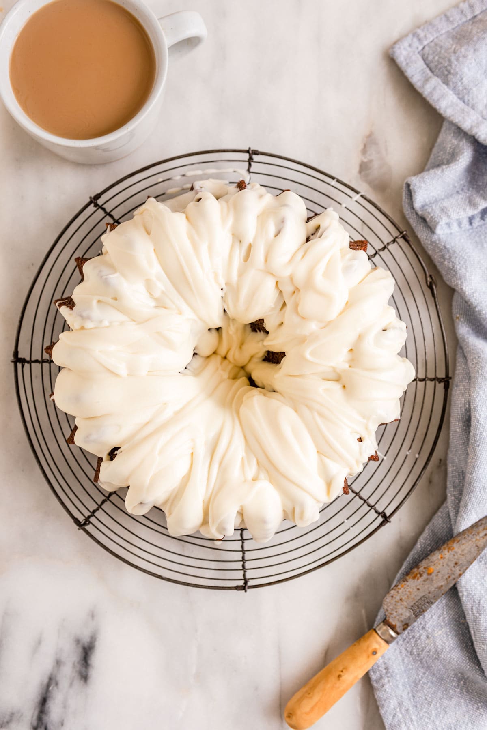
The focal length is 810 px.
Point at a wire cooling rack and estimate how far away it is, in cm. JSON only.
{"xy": [290, 539], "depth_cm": 59.0}
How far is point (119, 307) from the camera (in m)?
0.473
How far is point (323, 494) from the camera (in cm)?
49.4
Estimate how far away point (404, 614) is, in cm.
56.4
